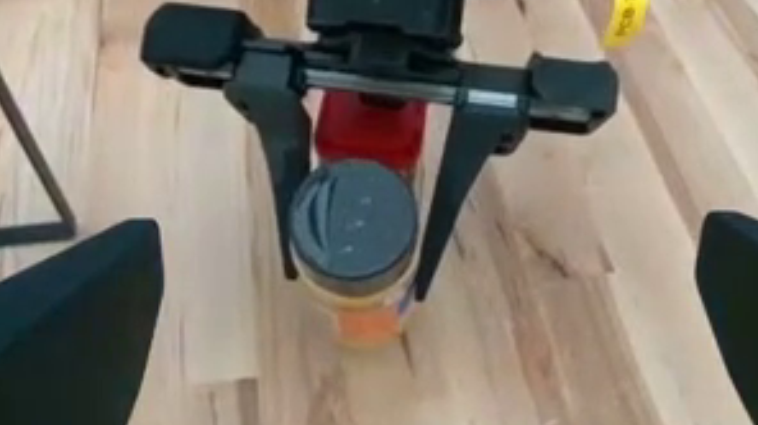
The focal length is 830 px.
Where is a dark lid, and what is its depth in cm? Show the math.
Position in the image: (354, 200)
Endpoints: (353, 160), (353, 295)
Size in pixels = 295 - 160 = 135 px
Actual size ≈ 4.7 cm
Distance = focal length × actual size / size in pixels = 830 × 4.7 / 135 = 28.9 cm
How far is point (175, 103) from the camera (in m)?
0.491
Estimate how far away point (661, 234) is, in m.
0.423
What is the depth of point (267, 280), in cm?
41.0
